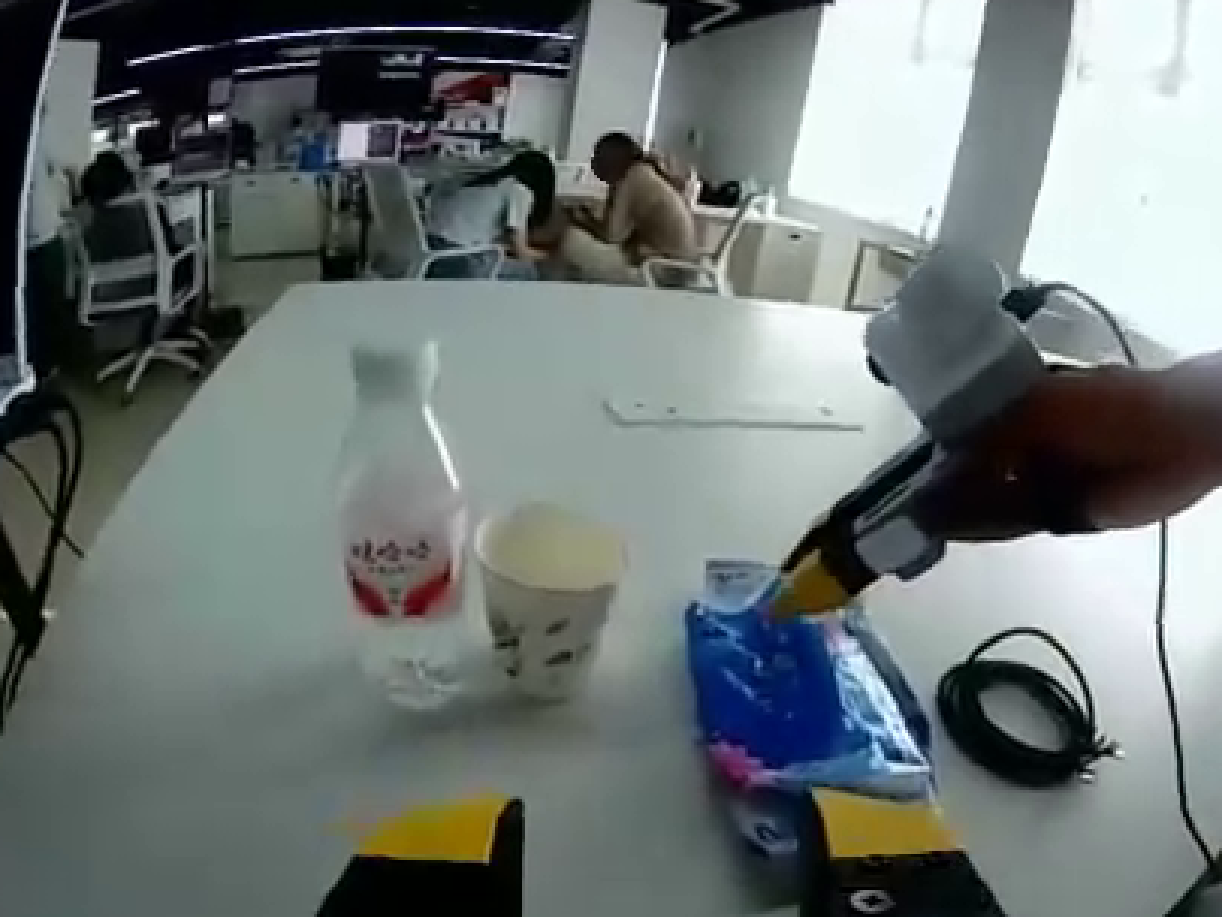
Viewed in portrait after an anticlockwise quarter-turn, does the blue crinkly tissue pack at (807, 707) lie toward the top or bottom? Top.
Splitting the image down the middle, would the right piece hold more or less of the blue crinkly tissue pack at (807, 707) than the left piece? More.
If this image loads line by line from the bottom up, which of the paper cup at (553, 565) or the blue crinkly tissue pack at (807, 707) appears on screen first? The blue crinkly tissue pack.
